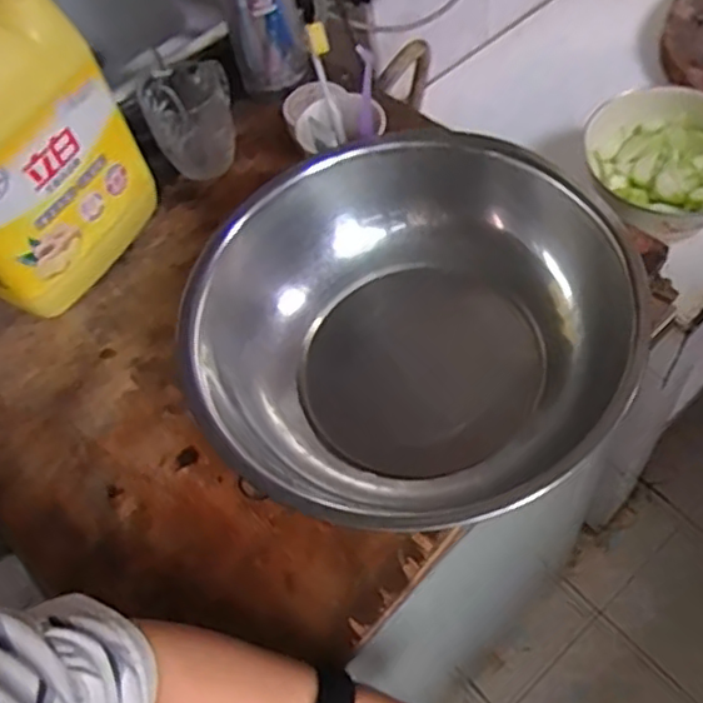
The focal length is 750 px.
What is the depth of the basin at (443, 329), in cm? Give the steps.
Endpoints: (180, 329), (650, 329)
Physical size ≈ 37.3 cm
Size in the image = 650 − 180 = 470 px
Depth = focal length × physical size / size in the image = 750 × 37.3 / 470 = 59.5 cm
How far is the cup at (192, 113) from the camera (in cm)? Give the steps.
Endpoints: (192, 60), (192, 181)
Physical size ≈ 12.2 cm
Size in the image = 181 − 60 = 121 px
Depth = focal length × physical size / size in the image = 750 × 12.2 / 121 = 75.6 cm
